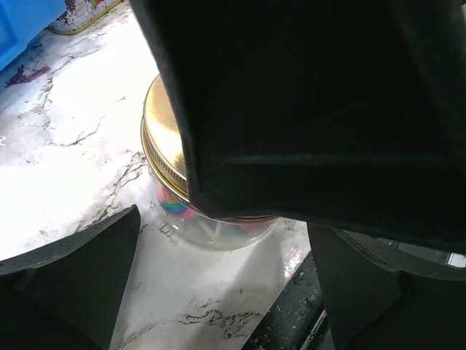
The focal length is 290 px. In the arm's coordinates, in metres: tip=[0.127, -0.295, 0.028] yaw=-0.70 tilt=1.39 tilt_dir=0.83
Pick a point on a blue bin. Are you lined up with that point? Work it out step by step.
Blue bin: pixel (23, 17)
Spot straight below the gripper: (216, 227)
Offset right in the picture ≈ -0.119 m
Offset up in the picture ≈ 0.099 m
Picture right, in the arm's axes = (cos(yaw), sin(yaw)) = (cos(-0.70), sin(-0.70)) = (0.765, -0.644)
Picture up, in the arm's axes = (-sin(yaw), cos(yaw)) = (0.644, 0.765)
Move = offset right · picture right + offset up · picture up = -0.119 · (0.765, -0.644) + 0.099 · (0.644, 0.765) = (-0.027, 0.152) m
New position = tip + move = (0.127, -0.295) + (-0.027, 0.152) = (0.100, -0.143) m
Distance to move = √((-0.027)² + 0.152²) = 0.154 m
Lined up (within 0.02 m)? 0.154 ≥ 0.02, so no
